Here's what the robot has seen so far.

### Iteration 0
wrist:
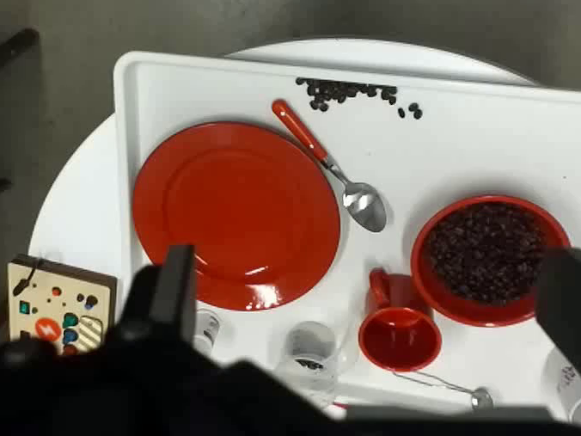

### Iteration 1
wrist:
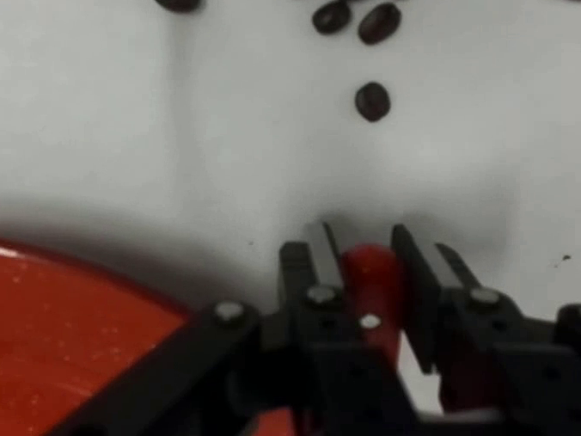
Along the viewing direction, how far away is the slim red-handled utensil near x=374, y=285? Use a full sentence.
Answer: In this image, the depth of the slim red-handled utensil near x=374, y=285 is roughly 15.3 centimetres.
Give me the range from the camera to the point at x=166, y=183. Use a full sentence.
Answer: From the lens, the point at x=166, y=183 is about 16.7 centimetres away.
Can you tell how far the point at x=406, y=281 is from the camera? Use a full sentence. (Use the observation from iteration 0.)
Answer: The point at x=406, y=281 is at a depth of 76.4 centimetres.
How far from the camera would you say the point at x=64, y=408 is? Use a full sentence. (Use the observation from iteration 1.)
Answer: The point at x=64, y=408 is at a depth of 17.5 centimetres.
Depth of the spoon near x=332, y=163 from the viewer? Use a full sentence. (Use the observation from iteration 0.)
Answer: Relative to the camera, the spoon near x=332, y=163 sits at a depth of 73.0 centimetres.
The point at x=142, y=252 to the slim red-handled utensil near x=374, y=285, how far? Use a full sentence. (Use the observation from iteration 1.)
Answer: The straight-line distance between the point at x=142, y=252 and the slim red-handled utensil near x=374, y=285 is 6.5 centimetres.
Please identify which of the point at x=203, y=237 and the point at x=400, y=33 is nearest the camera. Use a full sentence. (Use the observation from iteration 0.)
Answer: Of the two, the point at x=203, y=237 and the point at x=400, y=33, the one nearest the camera is the point at x=203, y=237.
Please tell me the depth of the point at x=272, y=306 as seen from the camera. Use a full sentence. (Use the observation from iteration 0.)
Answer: The estimated depth of the point at x=272, y=306 from the camera is 81.3 centimetres.
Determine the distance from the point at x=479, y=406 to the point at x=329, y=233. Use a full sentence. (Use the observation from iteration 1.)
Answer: As the crow flies, the point at x=479, y=406 to the point at x=329, y=233 is 5.9 centimetres.
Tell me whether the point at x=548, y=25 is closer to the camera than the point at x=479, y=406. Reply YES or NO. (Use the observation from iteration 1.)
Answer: NO
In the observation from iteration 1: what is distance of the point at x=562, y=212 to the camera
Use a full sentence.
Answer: In camera coordinates, the point at x=562, y=212 has a depth of 17.7 centimetres.
